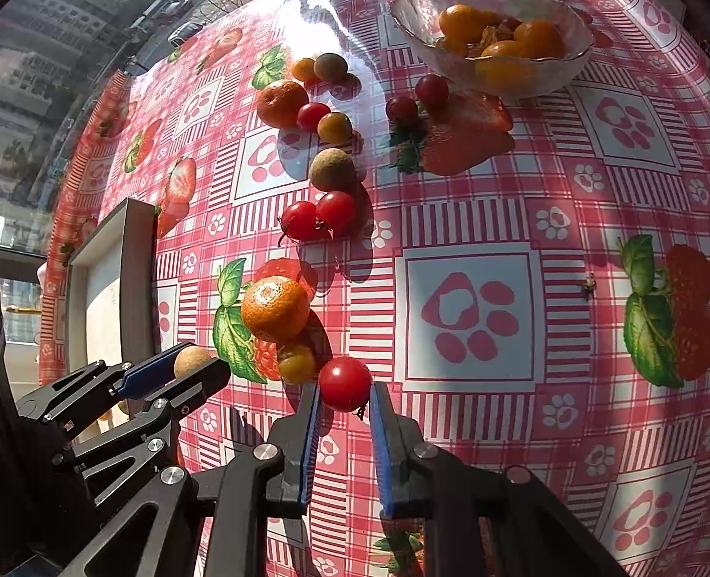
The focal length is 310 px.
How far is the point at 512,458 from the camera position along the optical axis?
0.399 ft

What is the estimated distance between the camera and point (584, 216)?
126mm

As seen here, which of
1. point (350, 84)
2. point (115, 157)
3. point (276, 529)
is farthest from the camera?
point (115, 157)

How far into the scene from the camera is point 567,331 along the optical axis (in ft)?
0.402

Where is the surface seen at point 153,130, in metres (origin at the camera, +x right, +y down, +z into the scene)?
(-0.273, -0.226, 0.319)

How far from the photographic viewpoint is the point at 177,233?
241mm

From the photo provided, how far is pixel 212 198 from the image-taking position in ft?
0.751

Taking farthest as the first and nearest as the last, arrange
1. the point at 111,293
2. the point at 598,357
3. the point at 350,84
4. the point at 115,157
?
the point at 115,157 > the point at 111,293 > the point at 350,84 > the point at 598,357

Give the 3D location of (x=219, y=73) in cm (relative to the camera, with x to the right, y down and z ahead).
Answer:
(-15.5, -26.0, 27.5)

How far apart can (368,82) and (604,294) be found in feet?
0.667

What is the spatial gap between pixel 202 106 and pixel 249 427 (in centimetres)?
32.3

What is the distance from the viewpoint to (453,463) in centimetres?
6.8

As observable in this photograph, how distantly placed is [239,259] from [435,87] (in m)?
0.171

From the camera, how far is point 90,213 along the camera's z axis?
34.5cm

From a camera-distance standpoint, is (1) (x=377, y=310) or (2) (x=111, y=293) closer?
(1) (x=377, y=310)

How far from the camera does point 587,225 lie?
4.93 inches

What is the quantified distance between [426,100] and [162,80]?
0.480 metres

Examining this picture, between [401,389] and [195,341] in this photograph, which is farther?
[195,341]

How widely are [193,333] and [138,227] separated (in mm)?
128

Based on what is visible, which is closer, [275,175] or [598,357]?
[598,357]

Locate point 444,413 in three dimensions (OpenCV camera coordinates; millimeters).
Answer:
(45, 61, 139)

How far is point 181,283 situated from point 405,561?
0.261 m

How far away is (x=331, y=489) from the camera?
0.499 feet
